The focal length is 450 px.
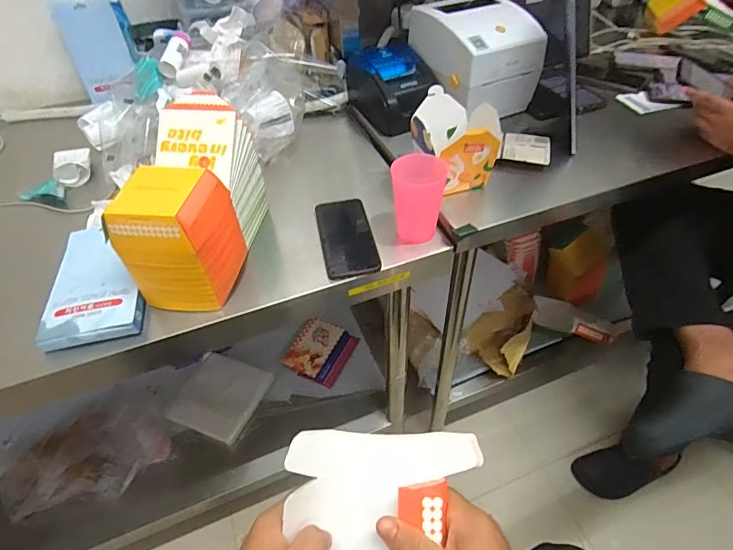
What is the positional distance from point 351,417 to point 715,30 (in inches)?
52.82

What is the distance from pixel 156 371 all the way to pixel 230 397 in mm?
210

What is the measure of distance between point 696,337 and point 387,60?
29.72 inches

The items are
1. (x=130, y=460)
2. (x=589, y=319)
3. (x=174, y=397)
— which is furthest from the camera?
(x=589, y=319)

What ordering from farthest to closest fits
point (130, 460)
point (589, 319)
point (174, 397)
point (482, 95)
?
point (589, 319), point (174, 397), point (130, 460), point (482, 95)

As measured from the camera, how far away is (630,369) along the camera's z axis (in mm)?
1193

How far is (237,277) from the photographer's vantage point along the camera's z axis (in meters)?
0.654

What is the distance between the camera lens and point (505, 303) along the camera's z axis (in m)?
1.229

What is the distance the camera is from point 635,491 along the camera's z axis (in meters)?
1.156

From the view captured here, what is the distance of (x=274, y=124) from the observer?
0.783m

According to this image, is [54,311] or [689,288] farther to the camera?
[689,288]

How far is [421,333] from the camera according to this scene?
1161 millimetres

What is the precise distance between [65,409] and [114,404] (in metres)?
0.123

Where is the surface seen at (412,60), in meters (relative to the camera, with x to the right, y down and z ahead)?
(0.090, -0.417, 0.872)

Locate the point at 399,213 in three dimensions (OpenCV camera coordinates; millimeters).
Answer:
(50, -91, 665)

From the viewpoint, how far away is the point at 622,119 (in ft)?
3.007

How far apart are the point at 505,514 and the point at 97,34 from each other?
4.933ft

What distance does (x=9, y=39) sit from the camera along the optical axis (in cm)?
99.9

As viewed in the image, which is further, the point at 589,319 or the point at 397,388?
the point at 589,319

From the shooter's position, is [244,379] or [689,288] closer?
[689,288]

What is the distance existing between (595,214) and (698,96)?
437mm

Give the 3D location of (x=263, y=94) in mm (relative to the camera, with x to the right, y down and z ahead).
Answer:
(-175, -307, 770)

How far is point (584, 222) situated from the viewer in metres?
1.196
